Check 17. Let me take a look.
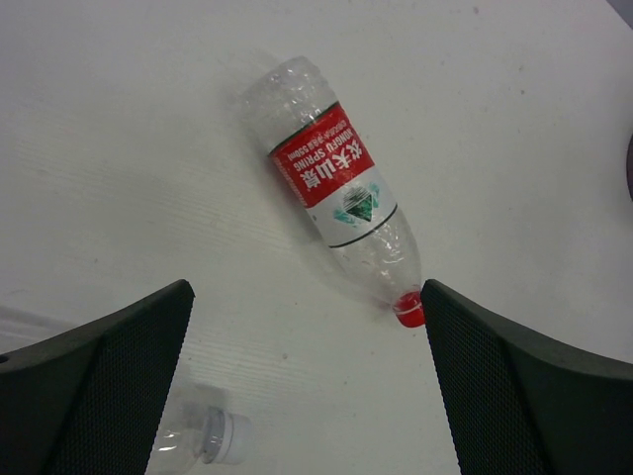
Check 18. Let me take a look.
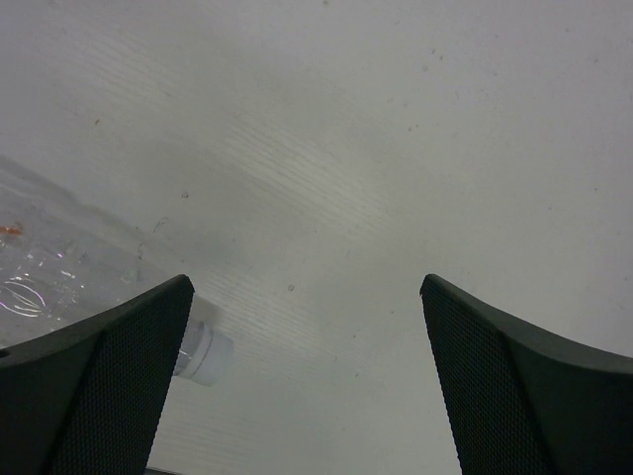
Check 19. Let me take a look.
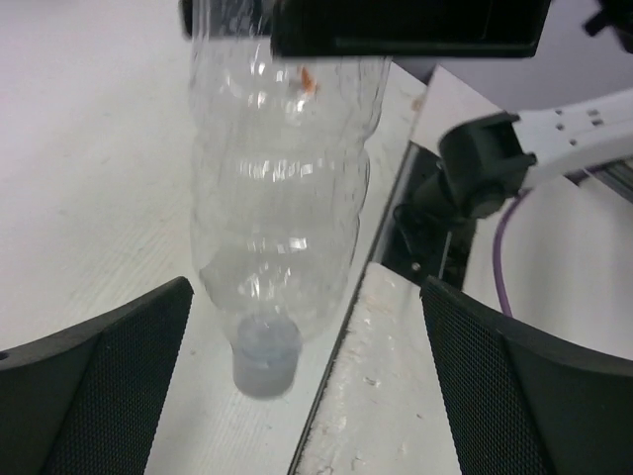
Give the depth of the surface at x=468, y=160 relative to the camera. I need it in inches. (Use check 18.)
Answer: 11.9
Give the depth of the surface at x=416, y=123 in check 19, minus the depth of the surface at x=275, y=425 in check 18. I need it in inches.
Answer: 10.9
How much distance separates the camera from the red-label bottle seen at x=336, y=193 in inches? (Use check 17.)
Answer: 10.4
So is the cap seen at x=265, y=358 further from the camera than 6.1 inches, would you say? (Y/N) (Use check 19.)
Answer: Y
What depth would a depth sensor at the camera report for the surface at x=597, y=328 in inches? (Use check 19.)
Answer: 21.3
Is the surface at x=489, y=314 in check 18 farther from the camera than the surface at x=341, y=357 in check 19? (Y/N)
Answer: N
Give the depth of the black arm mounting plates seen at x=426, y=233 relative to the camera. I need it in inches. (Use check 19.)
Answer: 18.2
